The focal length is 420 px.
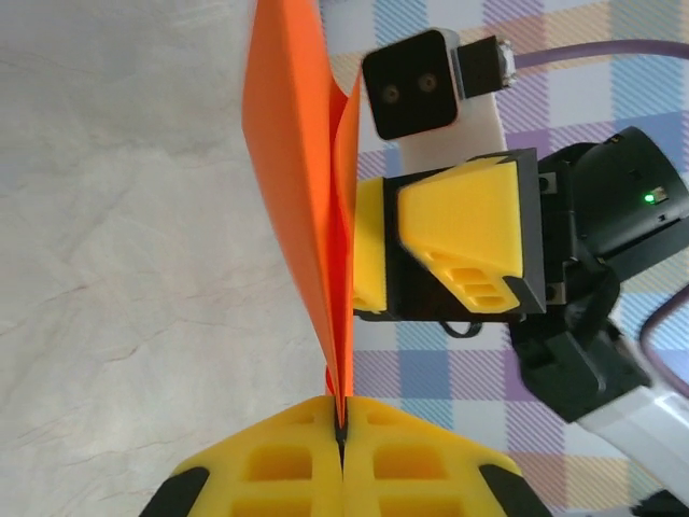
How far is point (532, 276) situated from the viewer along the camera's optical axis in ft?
0.42

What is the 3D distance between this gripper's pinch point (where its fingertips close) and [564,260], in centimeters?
12.2

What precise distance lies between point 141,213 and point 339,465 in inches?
9.91

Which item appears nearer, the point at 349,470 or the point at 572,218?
the point at 349,470

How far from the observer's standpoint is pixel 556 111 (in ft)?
2.08

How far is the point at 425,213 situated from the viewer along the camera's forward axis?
0.12m

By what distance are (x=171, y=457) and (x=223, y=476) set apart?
269 millimetres

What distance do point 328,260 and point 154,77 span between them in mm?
270

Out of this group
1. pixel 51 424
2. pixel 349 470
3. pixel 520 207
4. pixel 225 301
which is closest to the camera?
pixel 349 470

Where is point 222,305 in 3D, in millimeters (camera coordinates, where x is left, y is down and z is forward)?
(98, 38, 358)

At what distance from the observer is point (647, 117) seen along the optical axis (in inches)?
23.64

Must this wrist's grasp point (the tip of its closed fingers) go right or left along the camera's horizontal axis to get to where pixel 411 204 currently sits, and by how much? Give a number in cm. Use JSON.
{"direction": "right", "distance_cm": 1.9}

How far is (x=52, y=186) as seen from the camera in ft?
0.70

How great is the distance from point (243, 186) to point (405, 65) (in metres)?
0.25

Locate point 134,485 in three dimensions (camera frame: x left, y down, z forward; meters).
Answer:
(0.123, 0.136, 0.252)

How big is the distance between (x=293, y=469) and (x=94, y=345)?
0.673 feet

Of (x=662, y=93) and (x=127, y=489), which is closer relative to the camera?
(x=127, y=489)

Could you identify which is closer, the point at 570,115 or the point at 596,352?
the point at 596,352

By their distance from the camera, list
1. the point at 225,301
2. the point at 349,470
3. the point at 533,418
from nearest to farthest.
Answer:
the point at 349,470
the point at 225,301
the point at 533,418

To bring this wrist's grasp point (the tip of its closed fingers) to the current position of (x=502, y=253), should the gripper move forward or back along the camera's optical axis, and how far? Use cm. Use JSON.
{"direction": "forward", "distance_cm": 2.5}

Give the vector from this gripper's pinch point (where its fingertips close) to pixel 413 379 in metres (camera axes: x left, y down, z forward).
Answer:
(-0.130, 0.172, 0.637)

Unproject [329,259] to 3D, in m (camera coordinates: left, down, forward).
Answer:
(0.002, 0.000, 0.087)

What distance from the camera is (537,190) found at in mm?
135

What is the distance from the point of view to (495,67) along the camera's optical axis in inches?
6.89

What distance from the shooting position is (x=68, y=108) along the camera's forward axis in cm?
22.3

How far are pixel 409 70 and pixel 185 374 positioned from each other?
0.25m

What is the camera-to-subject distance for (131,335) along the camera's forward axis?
258 mm
